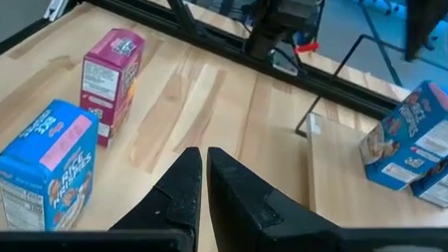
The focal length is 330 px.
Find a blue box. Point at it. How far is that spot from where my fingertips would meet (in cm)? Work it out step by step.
Where the fingertips would meet: at (211, 165), depth ≈ 10.9 cm
Blue box: at (427, 127), depth ≈ 34.8 cm
Forward = object depth − fingertip depth = 34.8 − 10.9 = 23.9 cm
Right of the fingertips ≈ 25.8 cm
Down from the fingertips ≈ 0.1 cm
Distance = √(forward² + right² + down²) = √(23.9² + 25.8² + 0.1²) = 35.2 cm
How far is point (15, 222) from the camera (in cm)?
26.0
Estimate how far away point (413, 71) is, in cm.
314.9
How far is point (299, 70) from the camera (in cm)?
63.9
